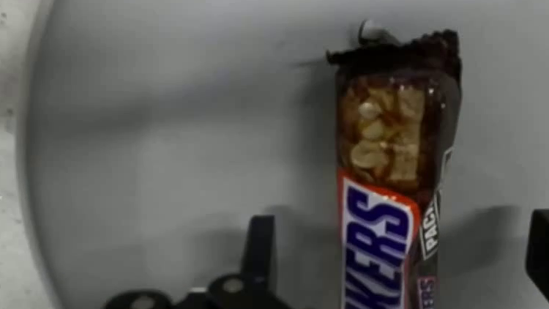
The round grey plate near (146, 67) appears at a camera distance of 160 millimeters.
A string stretched from the spot at pixel (80, 192) to the round grey plate near (146, 67) would measure 47 millimeters.
The depth at the spot at pixel (285, 127) is 166 millimeters.
The spot at pixel (435, 106) lies at a distance from the spot at pixel (413, 181) of about 21 millimeters.
From where the picture was taken, the spot at pixel (435, 106) is about 135 millimeters away.
The spot at pixel (517, 167) is at a depth of 166 millimeters.
From the viewpoint of this photo, the spot at pixel (260, 110) is 164 millimeters away.
Measured from the camera, the spot at pixel (80, 192) is 174 millimeters away.
